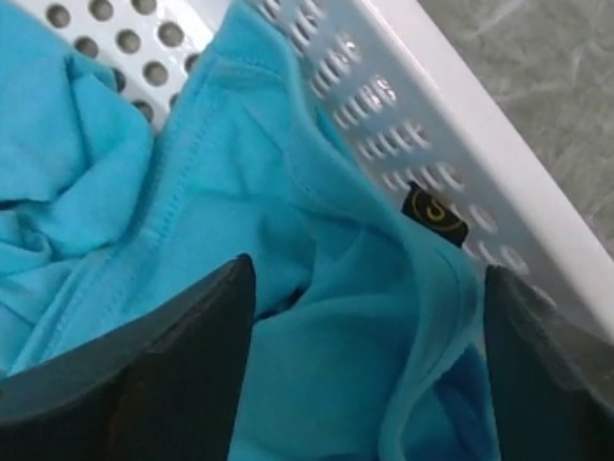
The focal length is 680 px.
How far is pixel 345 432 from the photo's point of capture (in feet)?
0.560

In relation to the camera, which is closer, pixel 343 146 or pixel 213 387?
pixel 213 387

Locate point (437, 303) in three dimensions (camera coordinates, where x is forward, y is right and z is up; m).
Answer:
(0.141, 0.027, -0.015)

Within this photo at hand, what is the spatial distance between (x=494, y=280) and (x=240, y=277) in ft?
0.169

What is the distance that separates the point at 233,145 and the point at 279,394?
0.072m

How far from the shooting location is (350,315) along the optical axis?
0.529 feet

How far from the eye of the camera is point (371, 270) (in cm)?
16.3

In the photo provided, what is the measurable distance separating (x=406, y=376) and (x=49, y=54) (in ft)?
0.424

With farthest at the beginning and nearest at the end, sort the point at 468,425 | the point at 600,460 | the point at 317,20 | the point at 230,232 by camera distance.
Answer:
the point at 230,232
the point at 468,425
the point at 317,20
the point at 600,460

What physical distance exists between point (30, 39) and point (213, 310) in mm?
119

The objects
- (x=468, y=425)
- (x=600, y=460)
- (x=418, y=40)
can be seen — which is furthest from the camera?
(x=468, y=425)

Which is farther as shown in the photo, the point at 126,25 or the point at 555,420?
the point at 126,25

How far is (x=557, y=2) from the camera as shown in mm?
203

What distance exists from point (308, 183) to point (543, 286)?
0.186 ft

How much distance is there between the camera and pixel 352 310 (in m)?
0.161

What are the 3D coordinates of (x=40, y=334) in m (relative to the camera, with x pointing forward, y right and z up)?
(0.176, -0.064, -0.025)

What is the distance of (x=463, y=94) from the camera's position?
4.75 inches

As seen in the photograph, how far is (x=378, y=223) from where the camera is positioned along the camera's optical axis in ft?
0.489

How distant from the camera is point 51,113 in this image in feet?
0.609

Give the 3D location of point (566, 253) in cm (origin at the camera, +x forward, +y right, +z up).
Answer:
(12.4, 4.9, -0.4)

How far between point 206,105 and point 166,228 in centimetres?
3.7

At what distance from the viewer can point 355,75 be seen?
150 mm

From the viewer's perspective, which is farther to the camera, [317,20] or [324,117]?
[324,117]
